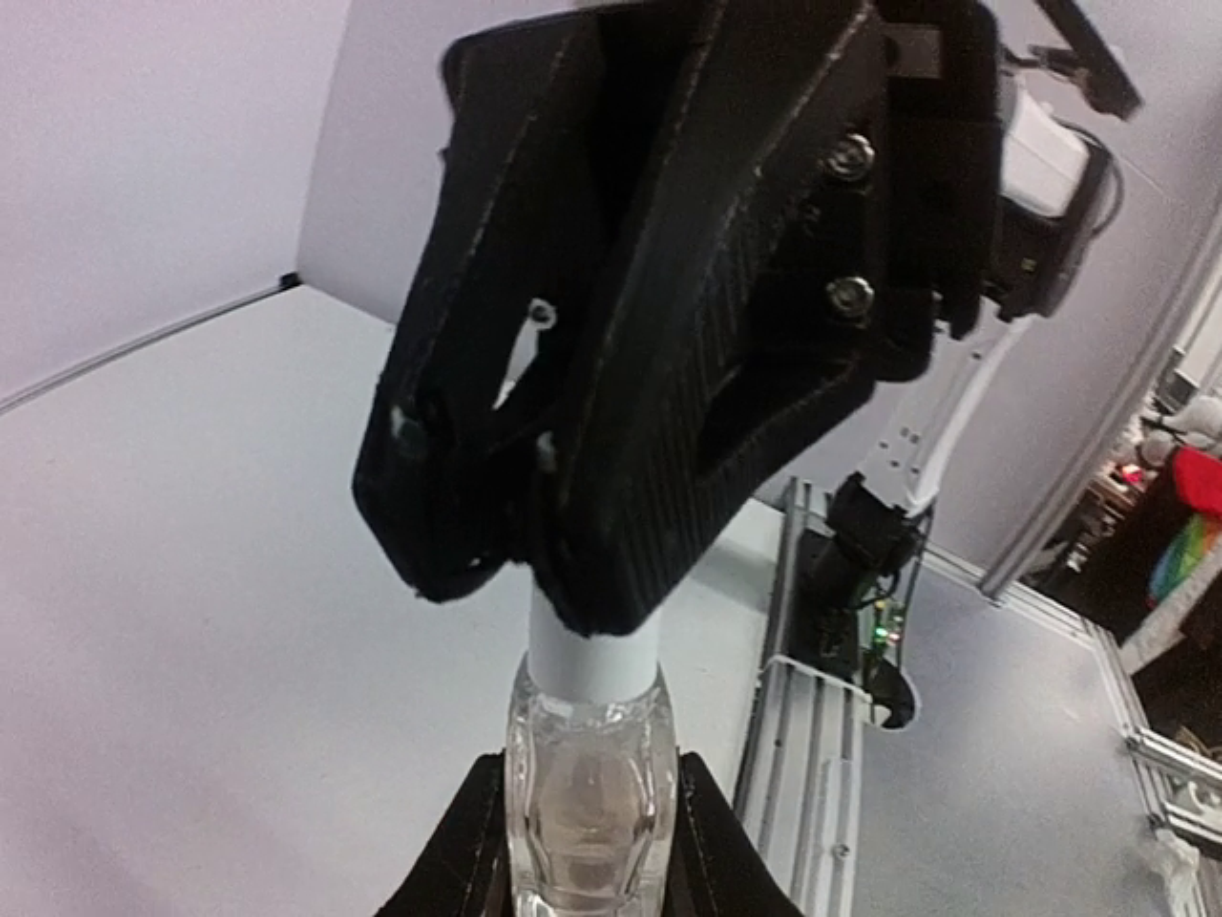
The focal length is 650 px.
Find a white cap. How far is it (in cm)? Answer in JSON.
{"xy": [579, 669], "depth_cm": 7.2}
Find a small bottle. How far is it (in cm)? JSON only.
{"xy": [592, 759], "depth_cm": 7.1}
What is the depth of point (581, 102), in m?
0.083
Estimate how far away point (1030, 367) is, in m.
0.622
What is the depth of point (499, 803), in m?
0.071
